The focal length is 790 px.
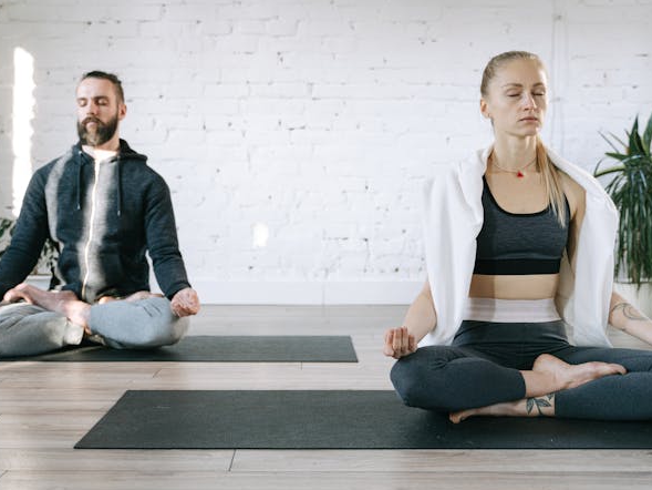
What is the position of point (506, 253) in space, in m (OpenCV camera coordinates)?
(0.46, 0.02, 2.04)

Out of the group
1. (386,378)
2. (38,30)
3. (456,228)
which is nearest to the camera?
(456,228)

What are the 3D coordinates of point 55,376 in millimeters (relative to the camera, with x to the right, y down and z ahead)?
(-849, 412, 2483)

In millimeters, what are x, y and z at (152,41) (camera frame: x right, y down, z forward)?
(-1039, -1215, 4723)

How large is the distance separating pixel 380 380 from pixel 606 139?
2.95m

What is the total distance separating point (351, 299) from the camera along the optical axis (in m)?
4.84

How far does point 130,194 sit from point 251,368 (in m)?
0.90

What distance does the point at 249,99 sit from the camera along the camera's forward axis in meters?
4.77

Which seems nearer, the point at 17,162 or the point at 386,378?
the point at 386,378

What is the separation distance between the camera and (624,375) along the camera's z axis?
1.88 metres

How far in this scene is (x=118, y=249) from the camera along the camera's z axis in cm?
307

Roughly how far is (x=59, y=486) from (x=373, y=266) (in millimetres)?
3531

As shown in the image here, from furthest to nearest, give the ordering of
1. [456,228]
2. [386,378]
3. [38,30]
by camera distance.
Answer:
[38,30] > [386,378] > [456,228]

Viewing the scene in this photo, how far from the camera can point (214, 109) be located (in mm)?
4756

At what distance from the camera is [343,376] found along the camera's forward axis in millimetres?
2530

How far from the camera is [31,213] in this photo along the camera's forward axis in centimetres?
307

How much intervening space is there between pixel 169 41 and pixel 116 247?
2078 mm

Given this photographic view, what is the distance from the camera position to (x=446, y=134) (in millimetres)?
4838

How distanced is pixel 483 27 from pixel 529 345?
127 inches

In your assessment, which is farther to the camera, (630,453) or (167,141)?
(167,141)

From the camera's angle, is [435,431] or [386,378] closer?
[435,431]

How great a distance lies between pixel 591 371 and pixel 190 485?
100cm

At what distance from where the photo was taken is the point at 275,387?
2.35m
